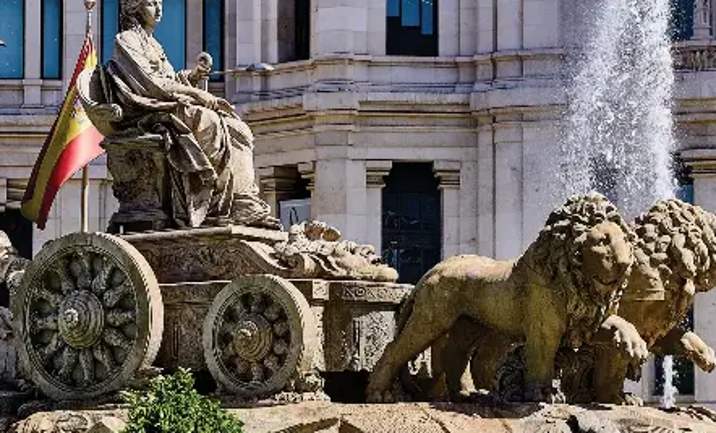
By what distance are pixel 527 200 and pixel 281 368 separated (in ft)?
110

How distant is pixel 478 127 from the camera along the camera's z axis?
58.9 metres

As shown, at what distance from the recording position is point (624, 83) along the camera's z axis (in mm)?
58079

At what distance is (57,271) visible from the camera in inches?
985

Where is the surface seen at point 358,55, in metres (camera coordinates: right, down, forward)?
(0.02, -3.54, 58.86)

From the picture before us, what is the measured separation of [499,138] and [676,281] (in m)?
32.5

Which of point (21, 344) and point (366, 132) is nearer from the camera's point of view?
point (21, 344)

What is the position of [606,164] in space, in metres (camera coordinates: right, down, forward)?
(5.31, -1.11, 57.02)

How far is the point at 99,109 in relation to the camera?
25.3 meters

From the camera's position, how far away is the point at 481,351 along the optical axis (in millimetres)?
26087

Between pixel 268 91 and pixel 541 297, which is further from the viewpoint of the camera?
pixel 268 91

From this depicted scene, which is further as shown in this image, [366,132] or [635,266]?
[366,132]

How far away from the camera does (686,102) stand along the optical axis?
188 feet

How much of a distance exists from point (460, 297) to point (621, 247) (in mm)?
1780

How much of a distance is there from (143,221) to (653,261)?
4881mm

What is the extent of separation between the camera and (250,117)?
60.2m

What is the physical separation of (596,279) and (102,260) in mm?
4625

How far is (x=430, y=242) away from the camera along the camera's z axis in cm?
5878

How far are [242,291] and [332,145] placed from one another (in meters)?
34.4

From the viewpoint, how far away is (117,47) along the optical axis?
84.5 feet

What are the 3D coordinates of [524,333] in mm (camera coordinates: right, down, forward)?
(1501, 1054, 24151)
